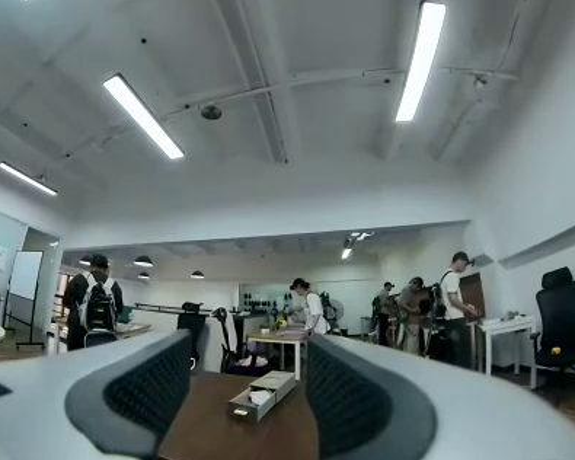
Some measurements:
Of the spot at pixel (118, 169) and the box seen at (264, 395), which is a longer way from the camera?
the spot at pixel (118, 169)

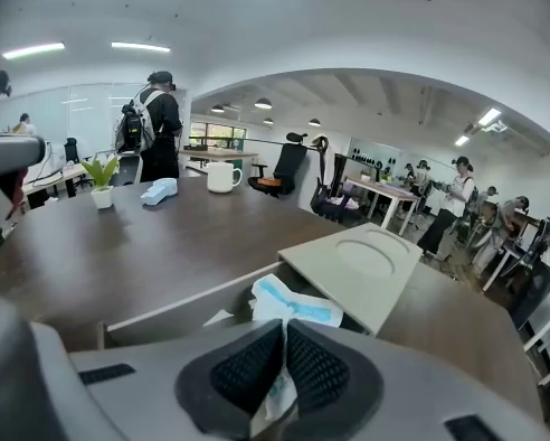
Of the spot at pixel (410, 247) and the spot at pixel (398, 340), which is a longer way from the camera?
the spot at pixel (410, 247)

